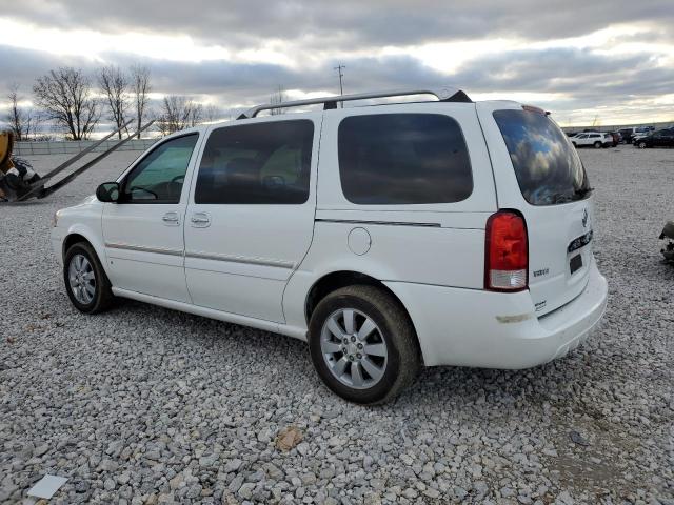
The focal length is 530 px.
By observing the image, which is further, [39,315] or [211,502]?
[39,315]

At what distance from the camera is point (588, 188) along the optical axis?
350 centimetres

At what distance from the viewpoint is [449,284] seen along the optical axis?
2.88m

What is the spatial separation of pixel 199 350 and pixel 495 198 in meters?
2.70

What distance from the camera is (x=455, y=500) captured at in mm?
2533

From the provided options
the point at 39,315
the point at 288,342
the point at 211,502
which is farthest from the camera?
the point at 39,315

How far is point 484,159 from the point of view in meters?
2.82

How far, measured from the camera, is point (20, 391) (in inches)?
145

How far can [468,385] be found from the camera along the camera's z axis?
363 cm

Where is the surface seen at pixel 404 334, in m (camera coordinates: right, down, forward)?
(0.39, 0.47, 3.08)

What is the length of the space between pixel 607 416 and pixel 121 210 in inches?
159

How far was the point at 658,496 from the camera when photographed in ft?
8.23

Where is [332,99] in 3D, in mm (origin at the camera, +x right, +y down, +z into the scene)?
(-32, -1040, 3607)

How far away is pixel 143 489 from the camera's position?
265 centimetres

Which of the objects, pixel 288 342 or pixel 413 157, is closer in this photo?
pixel 413 157

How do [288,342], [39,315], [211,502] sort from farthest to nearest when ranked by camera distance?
[39,315] → [288,342] → [211,502]

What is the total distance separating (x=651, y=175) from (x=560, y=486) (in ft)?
64.4

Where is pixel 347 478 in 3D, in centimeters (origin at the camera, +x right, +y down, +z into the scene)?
(5, 115, 271)

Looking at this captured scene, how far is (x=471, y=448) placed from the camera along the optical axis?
9.62ft

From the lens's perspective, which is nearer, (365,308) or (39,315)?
(365,308)

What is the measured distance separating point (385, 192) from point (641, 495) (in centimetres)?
199

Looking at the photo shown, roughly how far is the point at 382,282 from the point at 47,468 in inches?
81.2

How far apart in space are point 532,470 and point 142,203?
139 inches
